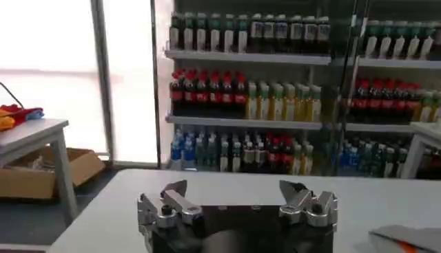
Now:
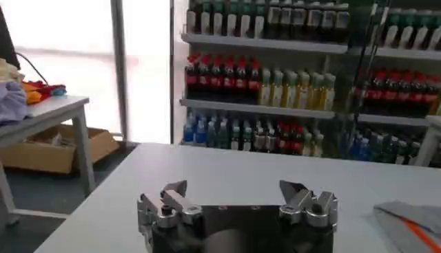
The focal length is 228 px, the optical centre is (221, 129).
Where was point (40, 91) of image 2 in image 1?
[13, 116]
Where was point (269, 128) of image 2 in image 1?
[258, 142]
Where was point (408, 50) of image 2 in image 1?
[389, 60]
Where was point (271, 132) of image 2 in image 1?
[261, 145]
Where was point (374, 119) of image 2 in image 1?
[361, 128]
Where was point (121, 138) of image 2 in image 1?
[107, 157]
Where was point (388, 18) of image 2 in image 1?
[368, 29]
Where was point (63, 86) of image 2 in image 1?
[40, 109]
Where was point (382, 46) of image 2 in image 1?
[364, 56]
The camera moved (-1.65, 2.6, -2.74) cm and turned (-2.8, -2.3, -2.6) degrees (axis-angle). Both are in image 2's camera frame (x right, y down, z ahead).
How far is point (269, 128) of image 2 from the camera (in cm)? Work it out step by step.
Match in image 1: (258, 142)
Lens distortion: small
Without the rotation = (258, 142) rotated by (2.8, 2.3, 2.6) degrees = (267, 133)
Disparity in y = 133 - 128 = 5 px, too small to triangulate
Estimated depth: about 137.8 cm
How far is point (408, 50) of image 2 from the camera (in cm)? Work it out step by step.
Match in image 1: (389, 60)
Lens distortion: small
Without the rotation = (389, 60) rotated by (2.8, 2.3, 2.6) degrees = (410, 54)
Disparity in y = 54 - 50 = 4 px, too small to triangulate
Estimated depth: about 116.1 cm
